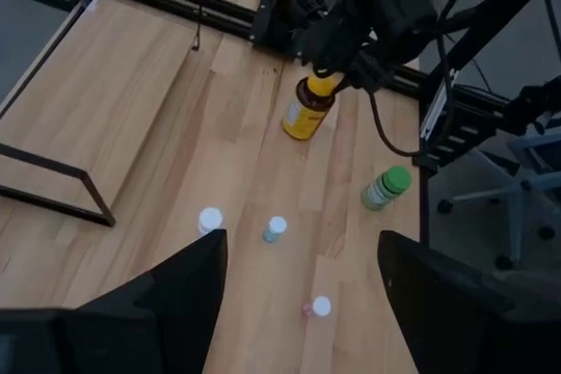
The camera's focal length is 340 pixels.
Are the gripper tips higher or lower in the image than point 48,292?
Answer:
higher
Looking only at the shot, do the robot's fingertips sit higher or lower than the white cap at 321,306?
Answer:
higher
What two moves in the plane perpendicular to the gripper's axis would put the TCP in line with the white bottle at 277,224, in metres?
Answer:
0.012 m left / 0.167 m down
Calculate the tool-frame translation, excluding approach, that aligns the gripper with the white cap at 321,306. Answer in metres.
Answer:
0.050 m right / 0.261 m down
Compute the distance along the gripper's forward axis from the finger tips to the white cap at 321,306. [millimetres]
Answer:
293 mm
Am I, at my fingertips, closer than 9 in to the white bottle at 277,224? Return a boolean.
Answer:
false
